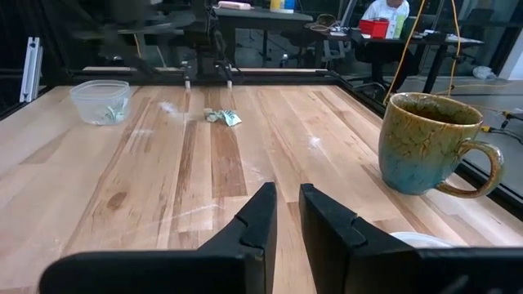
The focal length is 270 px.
The lateral correction needed for the cup is to the right.
The approach depth from the fingertips to the cup is about 17.5 cm.
